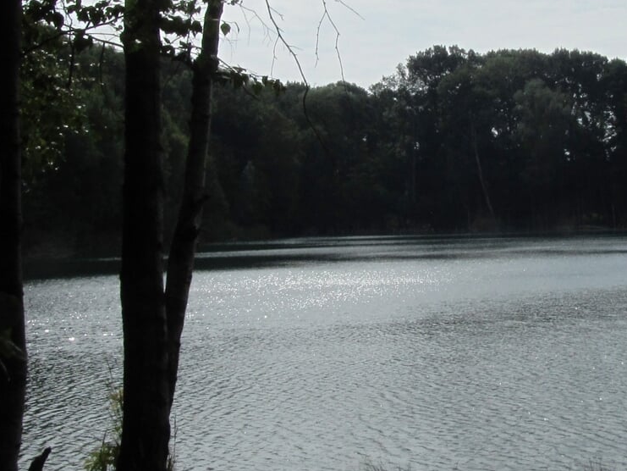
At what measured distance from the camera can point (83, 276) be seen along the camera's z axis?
46.2 meters

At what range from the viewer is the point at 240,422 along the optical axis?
51.9ft

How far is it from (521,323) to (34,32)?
22.7 metres

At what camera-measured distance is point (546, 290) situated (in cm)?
3449

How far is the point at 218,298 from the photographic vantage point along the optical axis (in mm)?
35168

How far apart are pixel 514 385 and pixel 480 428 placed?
3.29m

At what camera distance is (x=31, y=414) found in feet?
54.2

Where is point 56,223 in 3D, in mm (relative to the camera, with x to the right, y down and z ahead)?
(-14604, -666, 64128)

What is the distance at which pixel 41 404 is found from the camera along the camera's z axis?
56.8 ft

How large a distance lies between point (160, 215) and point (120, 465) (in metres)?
1.19

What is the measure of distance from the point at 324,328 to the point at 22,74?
71.2 feet

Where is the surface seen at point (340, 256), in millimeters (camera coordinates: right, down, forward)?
(1603, 1206, 62640)

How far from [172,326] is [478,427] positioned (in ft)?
30.6

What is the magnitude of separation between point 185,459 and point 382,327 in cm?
1326

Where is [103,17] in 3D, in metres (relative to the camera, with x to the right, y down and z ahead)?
(-0.73, -0.77, 3.95)

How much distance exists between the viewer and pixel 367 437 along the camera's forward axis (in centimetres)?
1462

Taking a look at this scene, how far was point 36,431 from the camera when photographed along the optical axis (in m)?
15.2

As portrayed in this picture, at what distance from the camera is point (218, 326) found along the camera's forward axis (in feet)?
89.9
